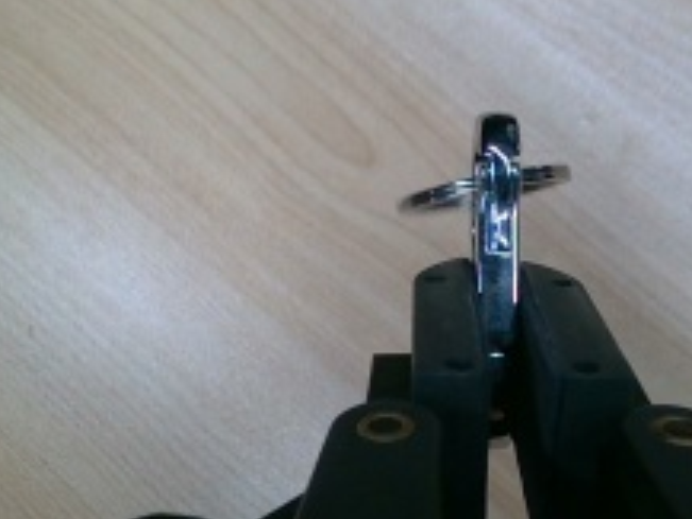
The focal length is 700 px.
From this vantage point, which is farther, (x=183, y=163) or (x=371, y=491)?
(x=183, y=163)

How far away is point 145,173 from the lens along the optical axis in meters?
0.173

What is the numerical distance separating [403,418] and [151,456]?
0.108 metres

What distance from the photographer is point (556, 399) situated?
0.240ft

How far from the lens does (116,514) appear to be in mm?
164

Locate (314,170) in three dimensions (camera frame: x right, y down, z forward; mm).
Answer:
(-7, -21, 165)

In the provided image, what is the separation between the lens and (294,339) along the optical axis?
16.1cm

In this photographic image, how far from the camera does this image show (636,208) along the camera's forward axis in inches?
5.87

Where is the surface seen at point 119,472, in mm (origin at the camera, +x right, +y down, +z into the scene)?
(-51, 49, 165)

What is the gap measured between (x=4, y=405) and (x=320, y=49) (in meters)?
0.112

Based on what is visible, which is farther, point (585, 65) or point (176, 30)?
point (176, 30)

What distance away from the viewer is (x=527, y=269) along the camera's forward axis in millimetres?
99

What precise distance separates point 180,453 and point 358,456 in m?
0.106

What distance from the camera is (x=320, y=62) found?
6.62 inches

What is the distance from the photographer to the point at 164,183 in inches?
6.77

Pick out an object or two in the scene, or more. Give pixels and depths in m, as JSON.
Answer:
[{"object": "silver clasp", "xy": [495, 202], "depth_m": 0.091}]

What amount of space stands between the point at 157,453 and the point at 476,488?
10.7 cm
